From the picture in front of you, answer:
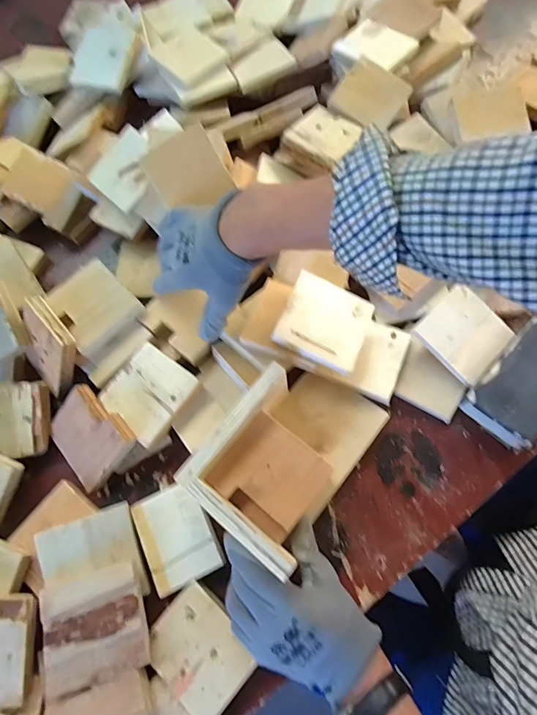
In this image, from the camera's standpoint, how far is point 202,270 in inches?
15.39

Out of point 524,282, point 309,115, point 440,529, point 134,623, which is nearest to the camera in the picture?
point 524,282

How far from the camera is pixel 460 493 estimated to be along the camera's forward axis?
0.427 meters

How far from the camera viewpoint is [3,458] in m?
0.443

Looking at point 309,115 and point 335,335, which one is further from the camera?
point 309,115

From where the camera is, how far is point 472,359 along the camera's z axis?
45.8 centimetres

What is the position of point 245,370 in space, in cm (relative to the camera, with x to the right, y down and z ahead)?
(-2.6, 1.4, 45.4)

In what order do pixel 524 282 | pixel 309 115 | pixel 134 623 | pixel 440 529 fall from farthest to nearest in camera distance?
pixel 309 115 → pixel 440 529 → pixel 134 623 → pixel 524 282

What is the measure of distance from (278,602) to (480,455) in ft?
0.857

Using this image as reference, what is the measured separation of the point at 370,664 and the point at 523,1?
1022 mm

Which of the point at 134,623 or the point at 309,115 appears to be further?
the point at 309,115

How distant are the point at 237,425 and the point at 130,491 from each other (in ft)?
0.543

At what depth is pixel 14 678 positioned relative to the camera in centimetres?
36.1

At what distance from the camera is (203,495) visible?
14.03 inches

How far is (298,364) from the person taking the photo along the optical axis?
17.17 inches

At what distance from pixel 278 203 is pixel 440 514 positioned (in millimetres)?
343

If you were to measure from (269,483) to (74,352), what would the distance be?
26.2cm

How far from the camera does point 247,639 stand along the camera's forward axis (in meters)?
0.356

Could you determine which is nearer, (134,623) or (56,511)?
(134,623)

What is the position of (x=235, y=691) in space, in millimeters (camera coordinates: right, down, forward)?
(-29, 293, 358)

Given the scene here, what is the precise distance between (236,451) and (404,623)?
347mm

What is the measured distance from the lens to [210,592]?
39.7 centimetres

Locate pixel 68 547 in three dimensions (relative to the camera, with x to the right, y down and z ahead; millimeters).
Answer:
(-194, 185, 397)
